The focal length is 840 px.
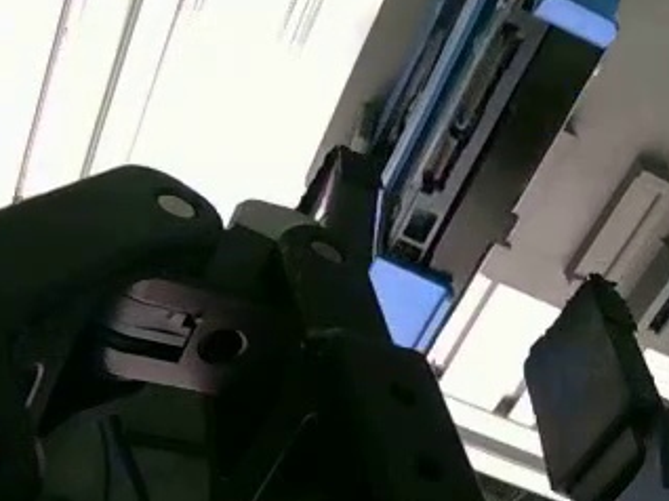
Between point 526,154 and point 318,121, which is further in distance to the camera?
point 318,121

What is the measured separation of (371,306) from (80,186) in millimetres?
38

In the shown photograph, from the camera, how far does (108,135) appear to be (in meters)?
0.361

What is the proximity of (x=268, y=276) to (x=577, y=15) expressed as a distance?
0.292 feet

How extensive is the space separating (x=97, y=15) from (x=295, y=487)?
0.288m

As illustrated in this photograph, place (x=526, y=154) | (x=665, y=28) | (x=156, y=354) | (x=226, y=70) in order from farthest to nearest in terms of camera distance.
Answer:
1. (x=226, y=70)
2. (x=665, y=28)
3. (x=526, y=154)
4. (x=156, y=354)

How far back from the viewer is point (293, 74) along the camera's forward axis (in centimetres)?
34.1

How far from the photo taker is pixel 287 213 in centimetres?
12.7

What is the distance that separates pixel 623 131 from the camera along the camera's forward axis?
32.8 cm

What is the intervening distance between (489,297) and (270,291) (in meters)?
0.280

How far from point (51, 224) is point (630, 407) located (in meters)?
0.082

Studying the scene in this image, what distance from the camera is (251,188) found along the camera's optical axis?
1.198 ft

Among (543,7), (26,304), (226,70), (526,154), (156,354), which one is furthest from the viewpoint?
(226,70)

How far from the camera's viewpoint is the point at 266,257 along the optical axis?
115 mm

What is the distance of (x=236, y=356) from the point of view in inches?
4.12

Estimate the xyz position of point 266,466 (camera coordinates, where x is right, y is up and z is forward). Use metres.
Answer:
(-0.008, -0.025, 0.097)

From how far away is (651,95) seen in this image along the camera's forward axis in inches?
12.65

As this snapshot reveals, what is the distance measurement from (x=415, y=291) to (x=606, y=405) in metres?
0.078

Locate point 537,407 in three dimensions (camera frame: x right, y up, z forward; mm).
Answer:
(36, -27, 143)

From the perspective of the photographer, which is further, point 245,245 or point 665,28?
point 665,28

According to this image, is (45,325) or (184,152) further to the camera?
(184,152)

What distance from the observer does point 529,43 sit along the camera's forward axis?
173 millimetres

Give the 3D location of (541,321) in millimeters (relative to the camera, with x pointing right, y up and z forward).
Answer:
(96, -33, 380)
